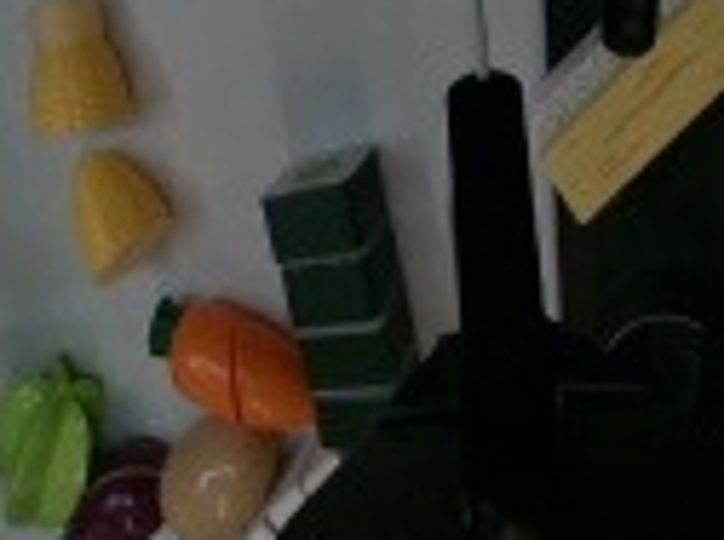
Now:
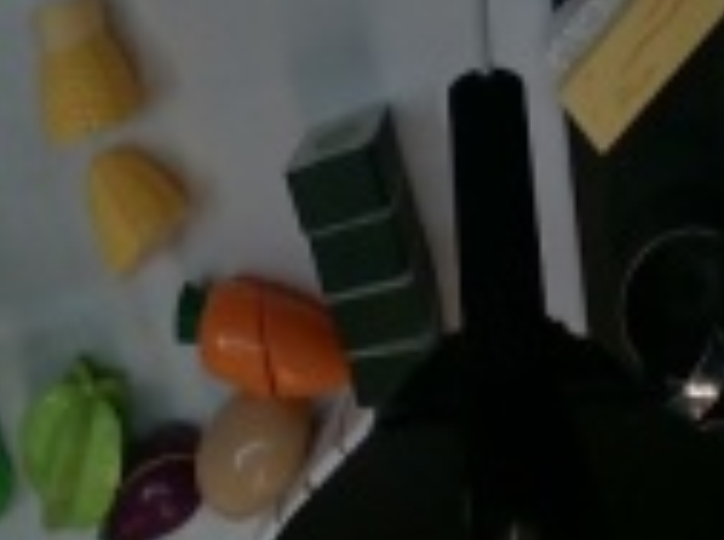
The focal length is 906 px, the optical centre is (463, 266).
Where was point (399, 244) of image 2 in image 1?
[370, 288]
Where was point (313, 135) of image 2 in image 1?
[297, 165]
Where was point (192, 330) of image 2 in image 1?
[165, 346]
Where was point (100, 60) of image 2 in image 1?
[91, 62]
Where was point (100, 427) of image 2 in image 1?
[69, 429]
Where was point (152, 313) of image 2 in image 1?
[128, 322]
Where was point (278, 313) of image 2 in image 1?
[250, 340]
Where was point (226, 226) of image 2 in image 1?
[209, 246]
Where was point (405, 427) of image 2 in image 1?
on the gripper
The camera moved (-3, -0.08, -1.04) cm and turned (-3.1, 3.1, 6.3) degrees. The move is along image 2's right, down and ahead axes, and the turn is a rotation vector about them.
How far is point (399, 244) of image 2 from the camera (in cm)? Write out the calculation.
Match in image 1: (370, 288)
Lens distortion: small
With the camera's turn undone = (370, 288) rotated by (3.1, -3.1, -6.3) degrees = (321, 252)
Disparity in x = 321 - 399 = -78 px
Pixels from centre = 321 - 463 = -142 px
Depth = (focal length × move right - pixels from centre × move ahead) / disparity = (906 × (-3) - (-142) × (-1.04)) / (-78) = (-2718 - 147.68) / (-78) = -2865.68 / (-78) = 36.7 cm
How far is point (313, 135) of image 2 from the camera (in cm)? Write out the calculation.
Match in image 1: (297, 165)
Lens distortion: small, but non-square pixels can throw off triangulation
Depth ≈ 37.7 cm
